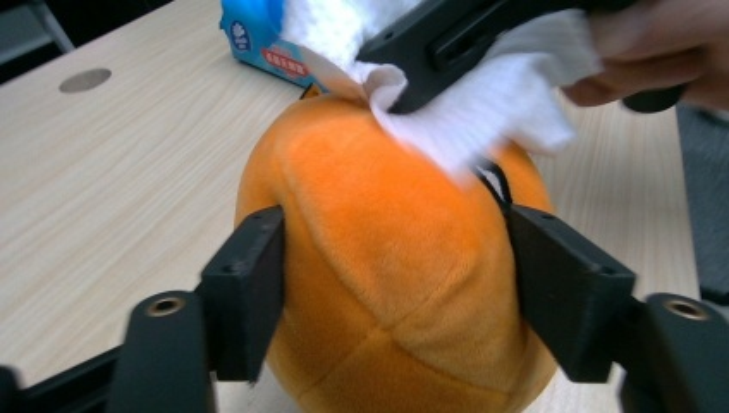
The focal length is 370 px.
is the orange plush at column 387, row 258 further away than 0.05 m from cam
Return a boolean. True
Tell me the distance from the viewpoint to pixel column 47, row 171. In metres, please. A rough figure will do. Its depth is about 0.28 m.
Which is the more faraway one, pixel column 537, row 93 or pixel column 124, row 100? Pixel column 124, row 100.
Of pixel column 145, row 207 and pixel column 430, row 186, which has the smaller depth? pixel column 430, row 186
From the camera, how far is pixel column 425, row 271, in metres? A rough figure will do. Around 0.09 m.
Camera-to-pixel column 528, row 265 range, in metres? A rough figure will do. The depth is 0.08 m.
